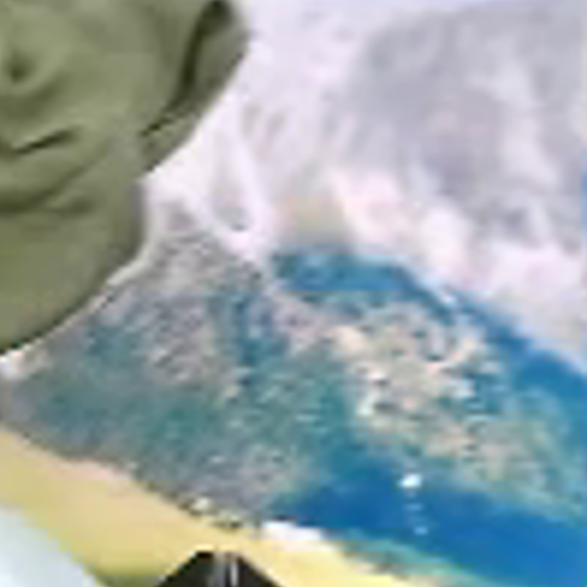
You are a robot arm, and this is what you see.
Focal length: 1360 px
1. Quick one: the spot at pixel (74,20) or the spot at pixel (275,459), which is farther out from the camera?
A: the spot at pixel (275,459)
B: the spot at pixel (74,20)
B
2. What's the range from the camera to the spot at pixel (8,263)?
A: 13 in
B: 26 in
B
3. How much distance separates the camera from the spot at pixel (168,400)?
A: 75 in
B: 25 in
C: 43 in
B
4. what is distance of the spot at pixel (14,293) to the camera
A: 48 in
B: 90 in
C: 26 in
D: 169 in
C
5. Estimate the distance between the camera and the spot at pixel (168,435).
A: 24 in
B: 40 in
A
6. The spot at pixel (44,423) — depth?
A: 15 in
B: 25 in
B
7. Estimate how far the spot at pixel (168,435) lies from the spot at pixel (8,263) in the physical scene.
A: 2 in
B: 7 in
C: 3 in
D: 5 in
D
